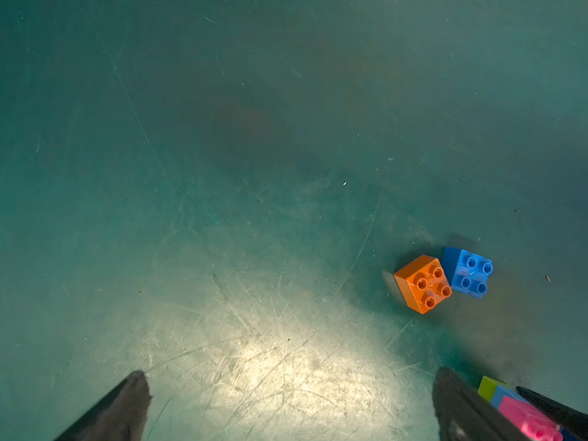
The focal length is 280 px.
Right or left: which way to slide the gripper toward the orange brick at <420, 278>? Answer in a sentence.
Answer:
To reach the orange brick at <420, 278>, the hand has to go right.
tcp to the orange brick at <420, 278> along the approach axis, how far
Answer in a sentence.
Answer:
For the fingertips to be even with the orange brick at <420, 278>, the arm must advance 4.3 in.
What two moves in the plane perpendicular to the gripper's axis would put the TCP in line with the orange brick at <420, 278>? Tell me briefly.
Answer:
The gripper should go 3.9 in right and 2.3 in down.
